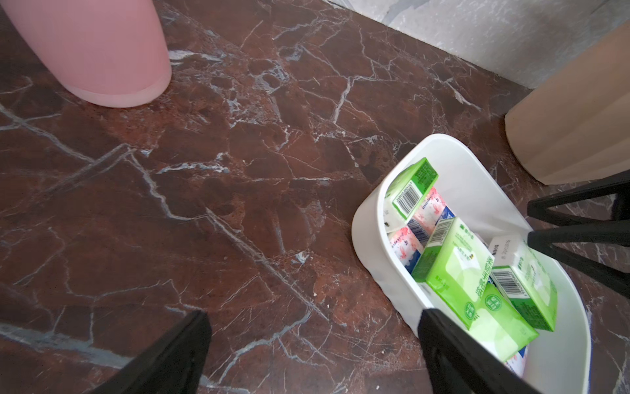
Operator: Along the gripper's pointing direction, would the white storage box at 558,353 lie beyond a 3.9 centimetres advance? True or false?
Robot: True.
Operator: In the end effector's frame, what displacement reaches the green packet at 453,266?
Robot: Right by 11.8 centimetres / down by 4.6 centimetres / forward by 7.9 centimetres.
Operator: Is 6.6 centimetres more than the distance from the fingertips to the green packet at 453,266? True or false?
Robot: False.
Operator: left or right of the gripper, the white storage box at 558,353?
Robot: Right.
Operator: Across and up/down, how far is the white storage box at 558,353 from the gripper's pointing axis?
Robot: Right by 24.1 centimetres / down by 14.0 centimetres.
